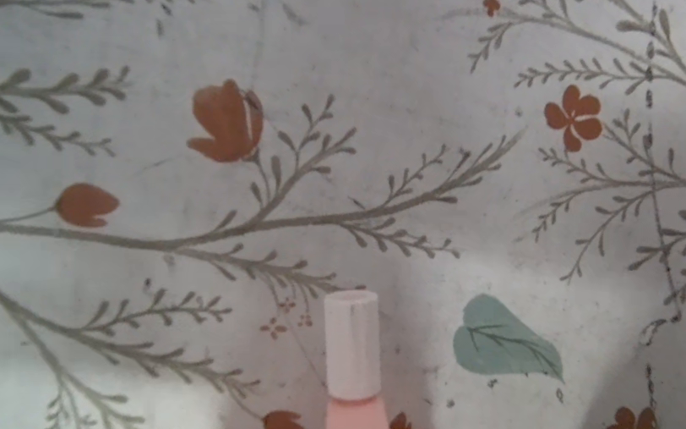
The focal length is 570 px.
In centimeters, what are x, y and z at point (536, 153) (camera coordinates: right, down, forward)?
(4.7, -1.3, 13.3)

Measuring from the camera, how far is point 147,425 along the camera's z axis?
0.13 meters

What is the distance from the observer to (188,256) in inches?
5.05

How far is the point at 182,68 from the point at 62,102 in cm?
2.4

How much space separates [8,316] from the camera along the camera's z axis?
0.13 m

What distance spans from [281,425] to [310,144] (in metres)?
0.06

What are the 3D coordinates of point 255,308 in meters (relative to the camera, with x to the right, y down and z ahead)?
(-0.019, 0.020, 0.130)

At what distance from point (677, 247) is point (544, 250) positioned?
0.04 m

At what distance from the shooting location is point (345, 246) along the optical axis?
0.13m

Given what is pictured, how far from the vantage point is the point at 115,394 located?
12.8 cm

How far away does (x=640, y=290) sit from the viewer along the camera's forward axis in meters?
0.14

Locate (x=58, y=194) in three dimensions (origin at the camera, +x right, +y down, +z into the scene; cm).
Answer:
(-5.7, -0.3, 12.5)

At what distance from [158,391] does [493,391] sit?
0.08 m

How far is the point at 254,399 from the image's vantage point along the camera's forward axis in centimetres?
13.1

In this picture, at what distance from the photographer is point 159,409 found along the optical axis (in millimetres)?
129

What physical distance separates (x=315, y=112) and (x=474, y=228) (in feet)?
0.14

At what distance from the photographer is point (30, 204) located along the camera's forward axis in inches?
4.92

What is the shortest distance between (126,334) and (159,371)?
0.01 metres
